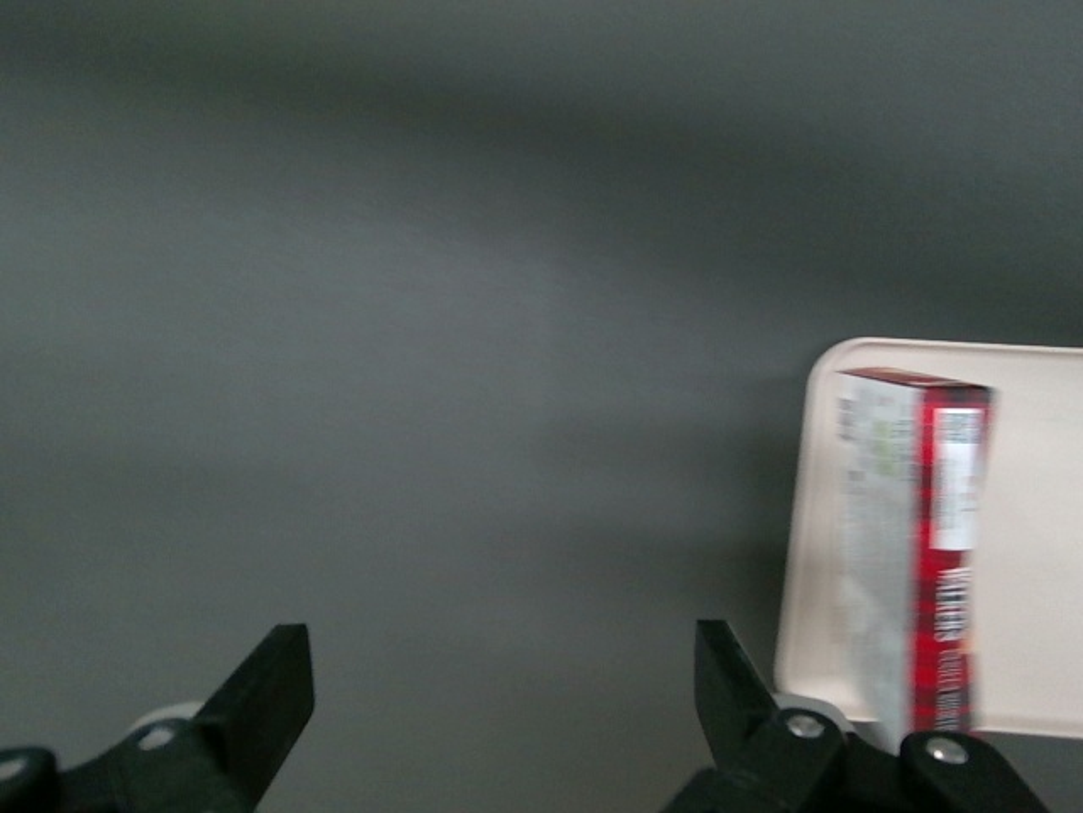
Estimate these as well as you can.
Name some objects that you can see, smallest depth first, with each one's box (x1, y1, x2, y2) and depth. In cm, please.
1. red and white box: [838, 368, 993, 744]; 32.0 cm
2. white plastic tray: [777, 339, 1083, 737]; 43.8 cm

